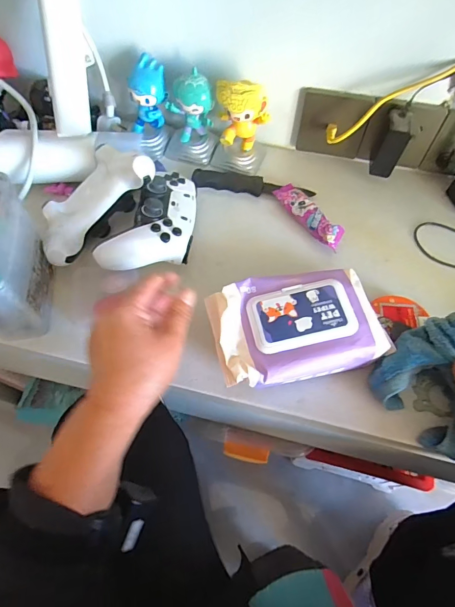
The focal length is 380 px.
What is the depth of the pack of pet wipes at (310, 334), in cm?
37.4
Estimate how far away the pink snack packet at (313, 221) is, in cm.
47.1
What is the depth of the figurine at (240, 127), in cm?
48.9
